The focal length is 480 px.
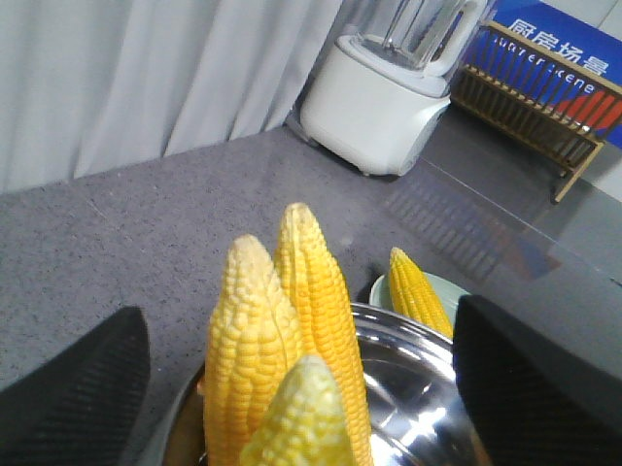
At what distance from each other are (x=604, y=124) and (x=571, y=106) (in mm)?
80

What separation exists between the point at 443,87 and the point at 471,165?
34.0 centimetres

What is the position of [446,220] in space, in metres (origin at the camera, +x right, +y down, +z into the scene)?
(0.246, 0.010, 0.797)

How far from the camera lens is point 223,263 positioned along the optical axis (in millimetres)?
500

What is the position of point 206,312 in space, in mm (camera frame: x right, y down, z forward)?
(-83, 89, 439)

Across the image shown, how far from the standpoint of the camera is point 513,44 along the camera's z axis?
1.043 m

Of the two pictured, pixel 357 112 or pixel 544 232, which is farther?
pixel 544 232

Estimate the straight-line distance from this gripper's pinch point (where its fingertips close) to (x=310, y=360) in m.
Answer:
0.018

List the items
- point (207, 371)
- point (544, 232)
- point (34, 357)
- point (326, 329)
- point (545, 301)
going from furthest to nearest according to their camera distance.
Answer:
point (544, 232) > point (545, 301) > point (34, 357) > point (326, 329) > point (207, 371)

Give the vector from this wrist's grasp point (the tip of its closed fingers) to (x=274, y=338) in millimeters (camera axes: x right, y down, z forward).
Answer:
(-9, 19, 69)

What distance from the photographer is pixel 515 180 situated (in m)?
1.117

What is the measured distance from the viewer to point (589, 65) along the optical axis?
1.191 meters

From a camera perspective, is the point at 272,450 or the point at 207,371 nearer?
the point at 272,450

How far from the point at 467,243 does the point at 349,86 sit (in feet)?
1.014

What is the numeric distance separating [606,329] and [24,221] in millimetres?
774

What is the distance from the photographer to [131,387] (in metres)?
0.108

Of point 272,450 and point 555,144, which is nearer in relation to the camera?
point 272,450

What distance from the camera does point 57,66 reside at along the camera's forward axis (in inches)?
17.01

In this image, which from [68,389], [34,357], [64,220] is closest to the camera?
[68,389]

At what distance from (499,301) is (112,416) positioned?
647 millimetres

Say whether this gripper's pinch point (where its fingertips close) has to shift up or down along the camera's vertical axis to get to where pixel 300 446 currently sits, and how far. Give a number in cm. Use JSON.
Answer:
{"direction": "down", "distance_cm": 3.1}

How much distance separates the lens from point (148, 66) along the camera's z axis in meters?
0.518

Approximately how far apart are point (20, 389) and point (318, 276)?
0.535ft

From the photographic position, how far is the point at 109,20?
0.429m

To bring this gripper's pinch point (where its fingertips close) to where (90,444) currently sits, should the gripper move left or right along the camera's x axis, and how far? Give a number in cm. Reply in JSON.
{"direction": "left", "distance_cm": 3.8}

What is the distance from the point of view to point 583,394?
0.247 ft

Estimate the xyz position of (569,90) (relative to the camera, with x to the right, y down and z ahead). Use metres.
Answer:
(0.589, -0.270, 1.049)
